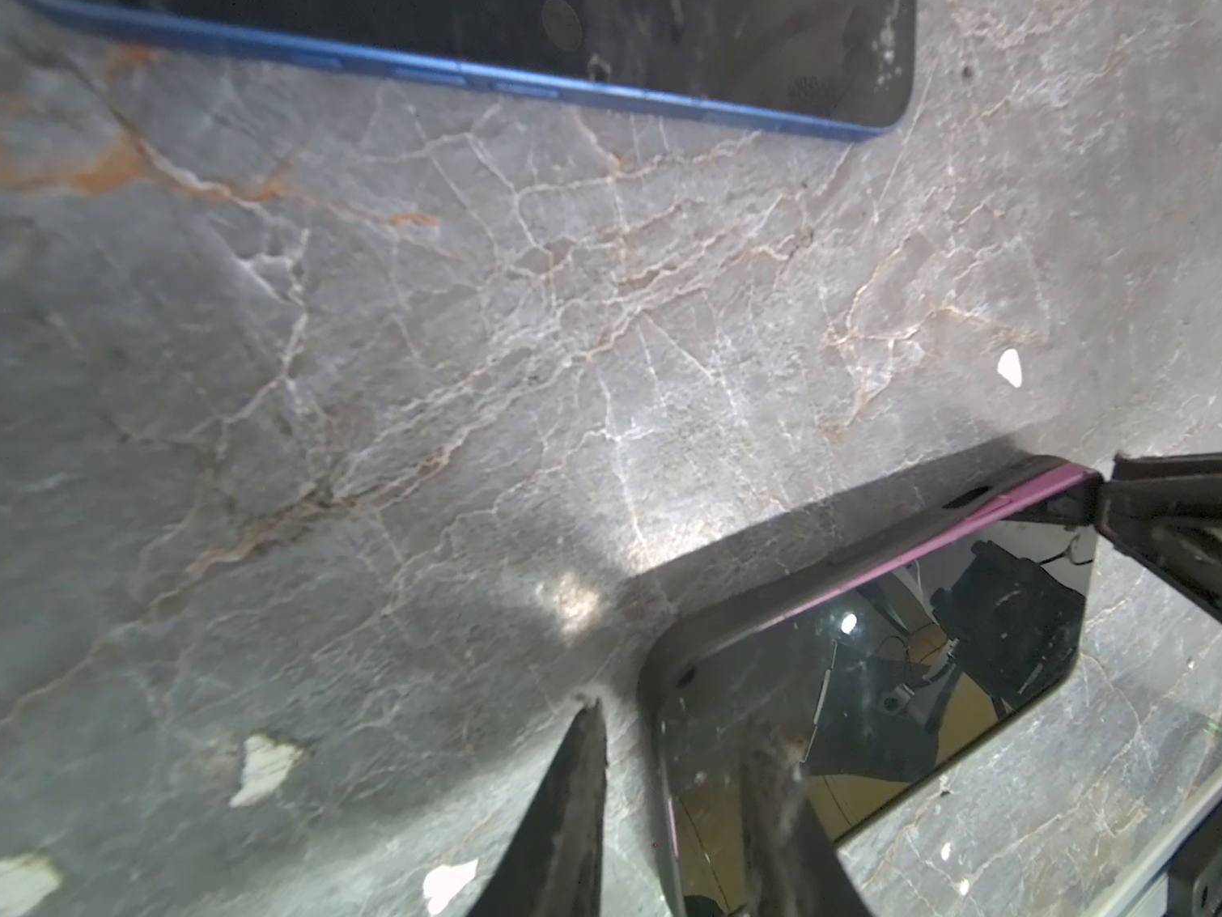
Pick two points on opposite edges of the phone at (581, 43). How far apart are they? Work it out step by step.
Actual size ≈ 13.3 cm
Opposite edges: (141, 43), (914, 43)
Apparent size = 914 − 141 = 773 px
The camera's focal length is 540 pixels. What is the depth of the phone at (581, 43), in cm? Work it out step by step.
Depth = focal length × actual size / apparent size = 540 × 13.3 / 773 = 9.3 cm
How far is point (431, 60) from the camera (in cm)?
7.7
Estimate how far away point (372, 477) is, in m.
0.088
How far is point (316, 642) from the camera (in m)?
0.088
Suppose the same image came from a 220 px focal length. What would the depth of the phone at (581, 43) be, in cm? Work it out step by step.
Depth = focal length × actual size / apparent size = 220 × 13.3 / 773 = 3.8 cm
